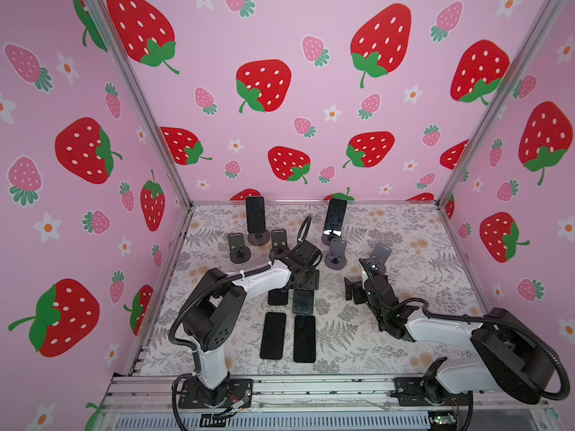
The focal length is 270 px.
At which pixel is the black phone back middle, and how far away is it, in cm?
(256, 223), 102.3 cm
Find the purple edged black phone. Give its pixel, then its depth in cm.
(272, 346), 83.2 cm
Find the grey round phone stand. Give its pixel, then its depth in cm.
(239, 254), 105.5 cm
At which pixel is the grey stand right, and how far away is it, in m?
(380, 254), 0.951 m
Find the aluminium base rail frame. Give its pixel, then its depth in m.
(142, 402), 0.739 m
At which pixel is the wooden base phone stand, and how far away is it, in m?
(255, 238), 1.101 m
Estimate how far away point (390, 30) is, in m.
0.76
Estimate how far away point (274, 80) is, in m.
0.87
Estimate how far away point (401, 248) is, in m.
1.08
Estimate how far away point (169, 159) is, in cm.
105.5
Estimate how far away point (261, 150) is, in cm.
107.2
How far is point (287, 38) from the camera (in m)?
0.78
